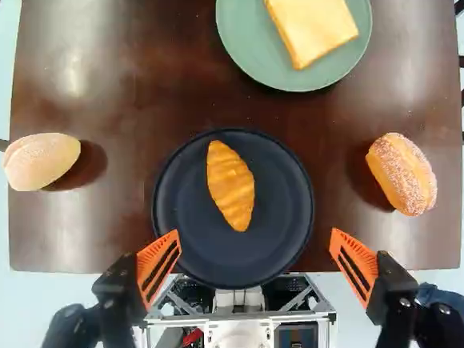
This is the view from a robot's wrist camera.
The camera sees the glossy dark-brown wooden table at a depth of 0.317 meters.
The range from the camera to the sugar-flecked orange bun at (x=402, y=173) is 0.278 meters.
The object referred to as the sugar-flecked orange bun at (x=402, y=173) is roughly 0.134 meters long.
